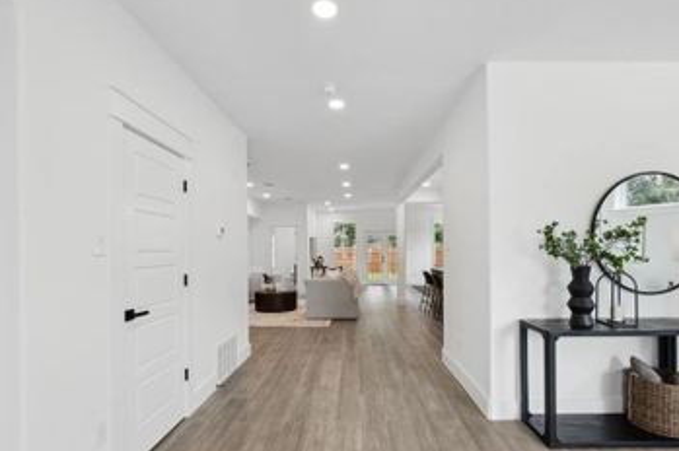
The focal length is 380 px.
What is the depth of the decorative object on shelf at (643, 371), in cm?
273.8
